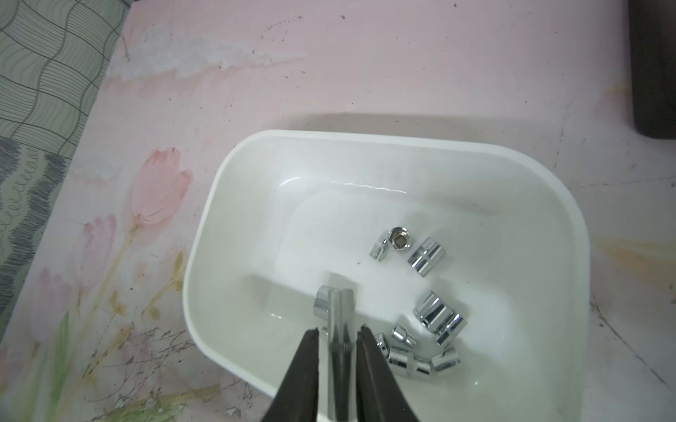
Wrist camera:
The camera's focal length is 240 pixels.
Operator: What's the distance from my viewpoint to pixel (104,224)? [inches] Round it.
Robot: From the lens, pixel (104,224) is about 14 inches away.
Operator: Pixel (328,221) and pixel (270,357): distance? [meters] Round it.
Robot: The straight-line distance between pixel (328,221) and pixel (270,357) is 0.11 meters.
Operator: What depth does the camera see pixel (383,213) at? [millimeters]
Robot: From the viewpoint of this photo, pixel (383,213) is 214 millimeters away.
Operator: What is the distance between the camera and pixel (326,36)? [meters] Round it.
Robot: The estimated depth of pixel (326,36) from the camera is 0.29 meters.
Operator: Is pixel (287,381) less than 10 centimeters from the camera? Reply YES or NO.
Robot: YES.
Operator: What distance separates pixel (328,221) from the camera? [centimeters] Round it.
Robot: In this image, the depth of pixel (328,221) is roughly 23 centimeters.
